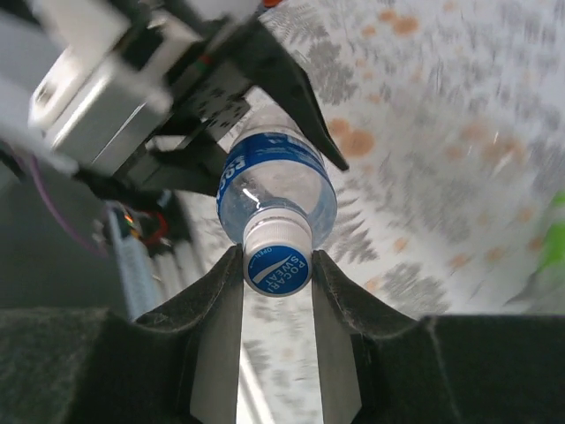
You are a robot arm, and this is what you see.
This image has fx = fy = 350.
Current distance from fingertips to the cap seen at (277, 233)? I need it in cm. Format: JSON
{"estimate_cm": 1.4}
